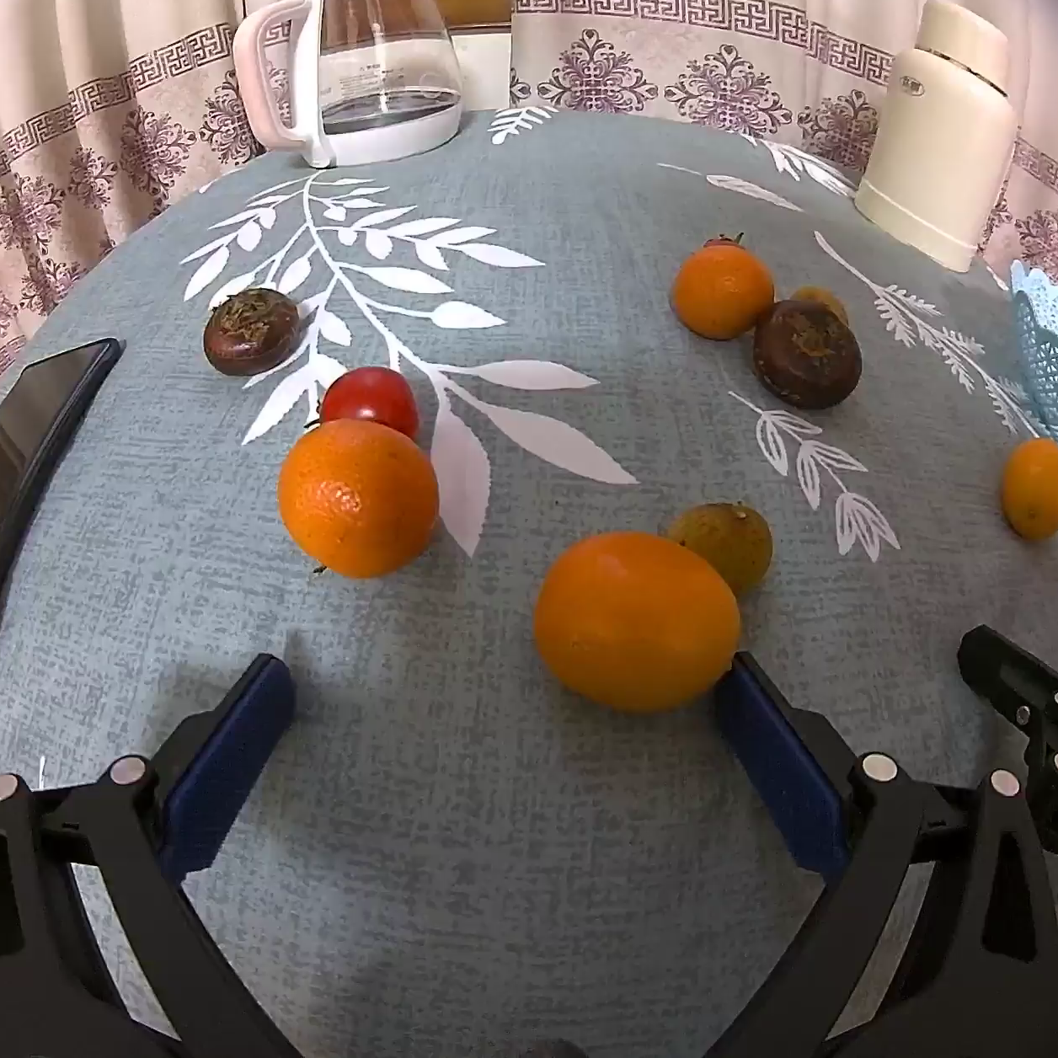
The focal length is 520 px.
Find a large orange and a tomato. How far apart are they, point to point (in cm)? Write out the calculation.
Large orange: at (636, 620), depth ~ 8.8 cm
Tomato: at (371, 400), depth ~ 13.5 cm
Offset across the image ~ 7.7 cm
Depth offset = 13.5 - 8.8 = 4.7 cm
Distance = sqrt(offset across the image**2 + depth offset**2) = sqrt(7.7**2 + 4.7**2) = 9.0 cm
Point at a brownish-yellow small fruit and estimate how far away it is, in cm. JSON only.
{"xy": [723, 543], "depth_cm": 11.0}
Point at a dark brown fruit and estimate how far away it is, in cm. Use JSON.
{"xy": [251, 330], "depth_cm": 16.7}
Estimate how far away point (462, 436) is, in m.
0.154
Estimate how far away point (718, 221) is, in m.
0.248
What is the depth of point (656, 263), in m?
0.216
